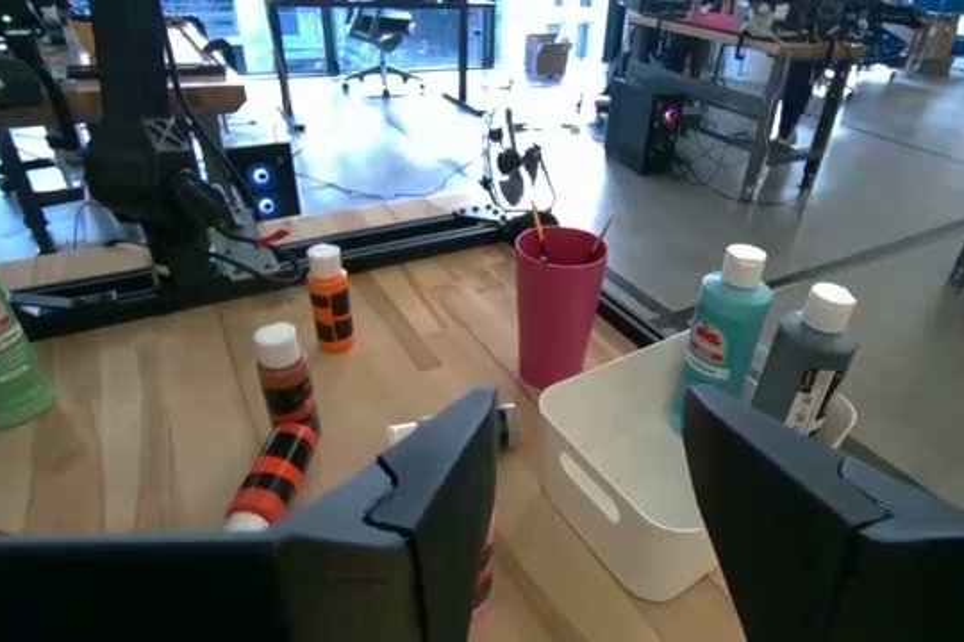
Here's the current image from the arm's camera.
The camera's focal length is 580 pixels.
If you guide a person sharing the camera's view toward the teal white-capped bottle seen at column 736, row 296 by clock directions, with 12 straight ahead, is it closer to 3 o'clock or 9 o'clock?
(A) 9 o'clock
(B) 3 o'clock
(B)
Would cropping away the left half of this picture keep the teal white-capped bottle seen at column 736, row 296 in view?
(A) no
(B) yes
(B)
